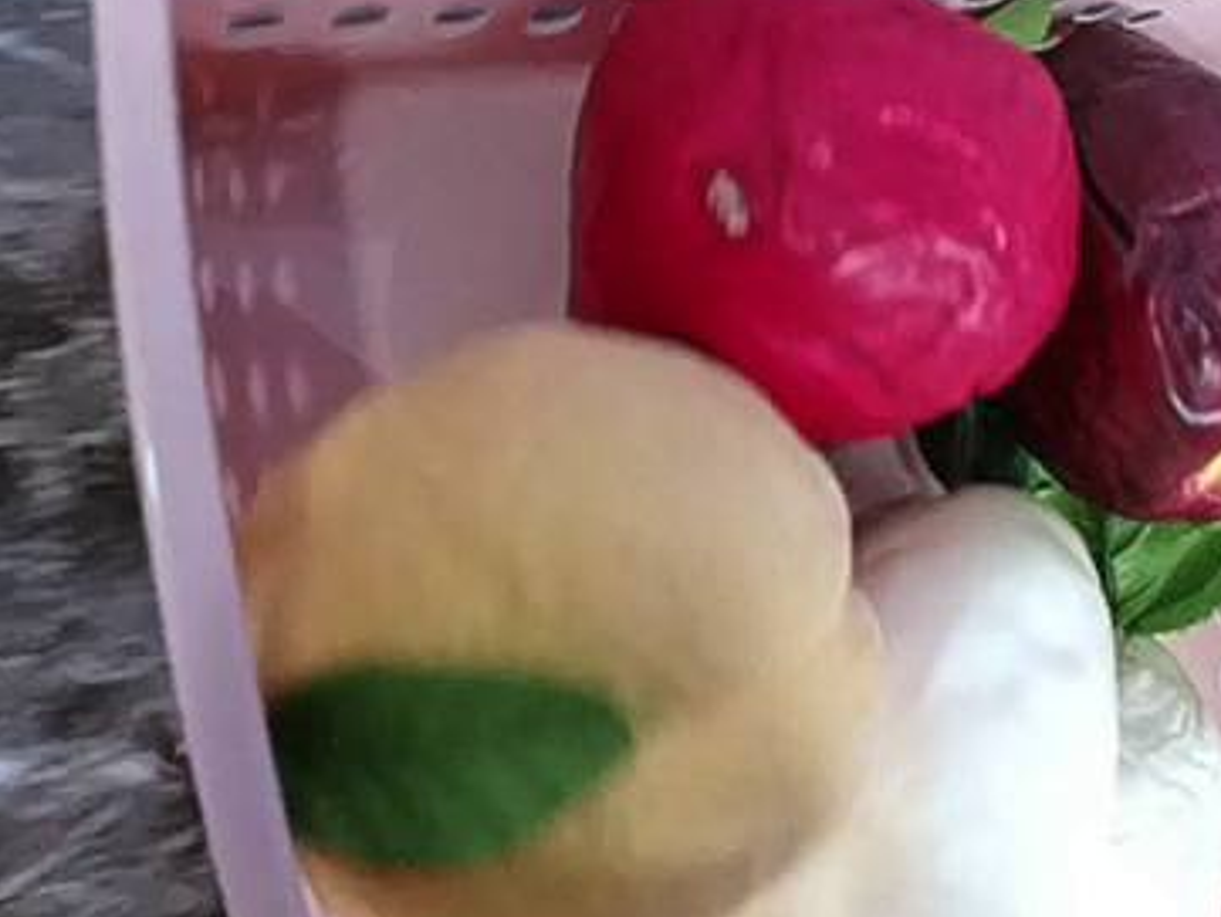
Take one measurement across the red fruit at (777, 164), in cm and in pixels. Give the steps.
True size ≈ 6.5 cm
Opposite edges: (598, 71), (1059, 312)
Apparent size = √((1059 - 598)² + (312 - 71)²) = 520 px
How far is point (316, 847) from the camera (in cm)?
9.9
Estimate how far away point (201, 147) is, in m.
0.147
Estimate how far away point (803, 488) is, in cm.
11.6
